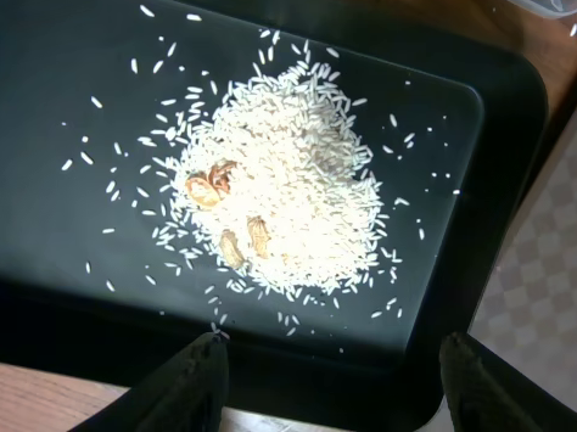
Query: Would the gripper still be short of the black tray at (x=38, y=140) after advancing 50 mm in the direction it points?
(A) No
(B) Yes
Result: B
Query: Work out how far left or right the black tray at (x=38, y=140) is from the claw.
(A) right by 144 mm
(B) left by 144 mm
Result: B
